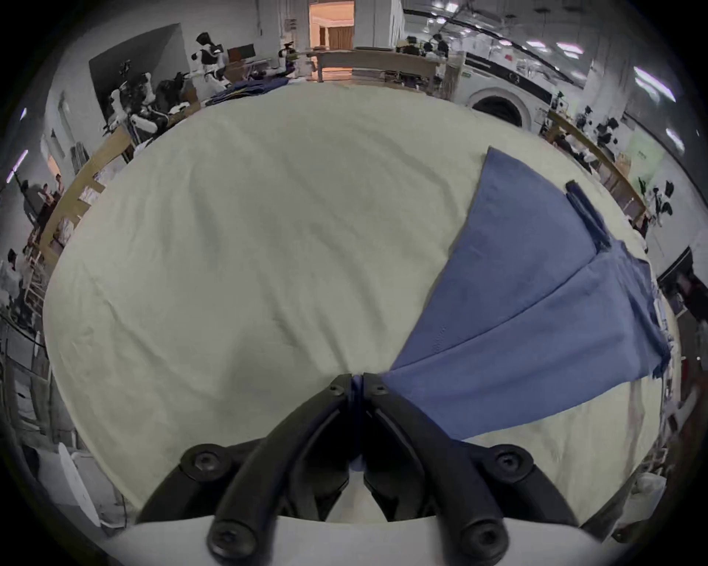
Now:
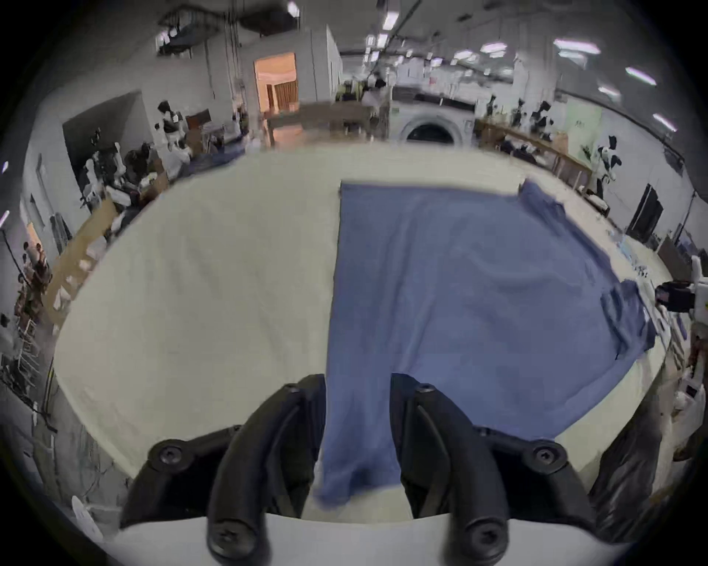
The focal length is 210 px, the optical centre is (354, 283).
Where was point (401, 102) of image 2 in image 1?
[473, 68]
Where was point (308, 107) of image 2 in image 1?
[365, 49]
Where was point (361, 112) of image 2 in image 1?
[424, 67]
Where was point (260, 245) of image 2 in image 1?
[293, 194]
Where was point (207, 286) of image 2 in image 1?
[202, 248]
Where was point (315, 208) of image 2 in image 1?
[381, 154]
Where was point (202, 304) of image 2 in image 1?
[190, 280]
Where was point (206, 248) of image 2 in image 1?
[213, 186]
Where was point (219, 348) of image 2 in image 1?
[209, 367]
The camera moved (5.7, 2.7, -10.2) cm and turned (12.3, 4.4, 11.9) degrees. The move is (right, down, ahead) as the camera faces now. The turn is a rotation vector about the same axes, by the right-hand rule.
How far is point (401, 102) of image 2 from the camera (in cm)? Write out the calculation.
Match in image 1: (473, 68)
Lens distortion: too large to triangulate
Depth ≈ 94.0 cm
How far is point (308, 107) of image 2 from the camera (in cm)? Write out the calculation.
Match in image 1: (365, 49)
Lens distortion: too large to triangulate
Depth ≈ 107.9 cm
